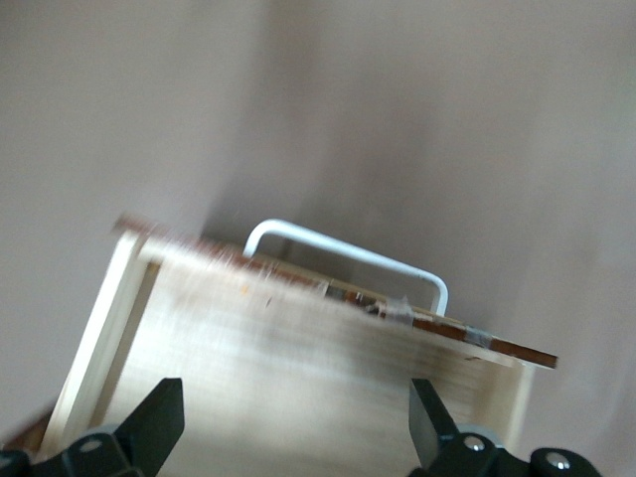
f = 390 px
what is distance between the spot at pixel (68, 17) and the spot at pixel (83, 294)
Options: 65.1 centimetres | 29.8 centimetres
29.8 centimetres
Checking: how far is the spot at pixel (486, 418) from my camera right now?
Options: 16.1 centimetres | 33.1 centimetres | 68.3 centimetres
33.1 centimetres
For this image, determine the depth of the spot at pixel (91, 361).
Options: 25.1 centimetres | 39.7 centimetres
25.1 centimetres
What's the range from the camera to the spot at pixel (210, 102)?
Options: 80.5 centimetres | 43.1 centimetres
43.1 centimetres
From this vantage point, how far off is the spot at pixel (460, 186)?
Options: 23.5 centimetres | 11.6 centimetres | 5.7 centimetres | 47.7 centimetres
47.7 centimetres
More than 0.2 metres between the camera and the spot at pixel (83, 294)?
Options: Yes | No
Yes
